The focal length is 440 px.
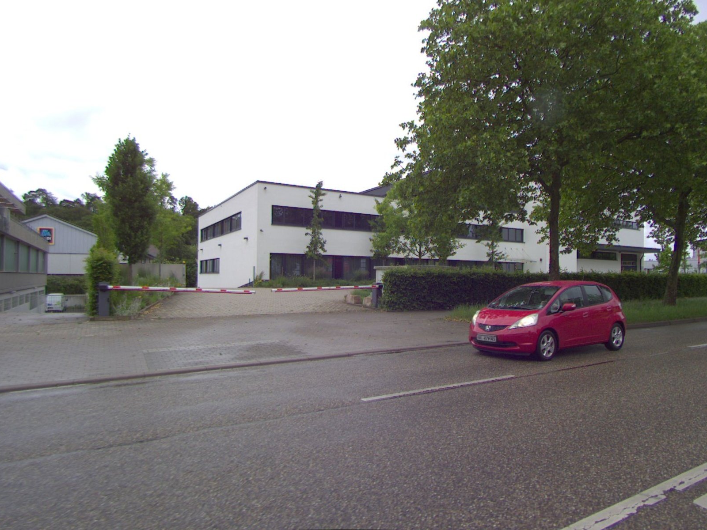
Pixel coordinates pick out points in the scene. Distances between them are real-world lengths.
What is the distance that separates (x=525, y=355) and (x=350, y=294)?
38.2 ft

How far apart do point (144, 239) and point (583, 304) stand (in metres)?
16.5

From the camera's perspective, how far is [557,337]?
8.72 m

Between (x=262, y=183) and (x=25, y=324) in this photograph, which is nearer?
(x=25, y=324)

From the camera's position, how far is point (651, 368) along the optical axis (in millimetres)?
7189

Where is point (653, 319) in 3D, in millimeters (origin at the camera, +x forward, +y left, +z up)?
(16165, -11048, -1927)

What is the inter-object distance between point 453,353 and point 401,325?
13.8 feet

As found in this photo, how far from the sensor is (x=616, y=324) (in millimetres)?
9846

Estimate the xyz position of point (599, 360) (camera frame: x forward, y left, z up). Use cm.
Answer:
(789, -444, -166)

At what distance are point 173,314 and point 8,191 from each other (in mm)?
35554

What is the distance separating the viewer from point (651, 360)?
7887 mm

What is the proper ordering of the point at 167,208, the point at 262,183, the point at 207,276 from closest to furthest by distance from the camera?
the point at 167,208, the point at 262,183, the point at 207,276

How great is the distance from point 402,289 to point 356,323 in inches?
208

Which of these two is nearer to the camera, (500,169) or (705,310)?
(500,169)

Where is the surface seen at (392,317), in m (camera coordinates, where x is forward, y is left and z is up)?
(14.73, -1.30, -1.71)

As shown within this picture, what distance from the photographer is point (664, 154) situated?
14.3m

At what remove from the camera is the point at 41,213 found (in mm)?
62929

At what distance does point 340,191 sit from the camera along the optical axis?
112ft

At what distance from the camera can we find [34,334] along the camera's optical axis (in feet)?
33.2

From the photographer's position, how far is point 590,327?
9.29 metres

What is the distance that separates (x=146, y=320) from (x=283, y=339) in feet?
16.9

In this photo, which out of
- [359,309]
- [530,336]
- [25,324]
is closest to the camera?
[530,336]

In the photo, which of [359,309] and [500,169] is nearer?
[500,169]
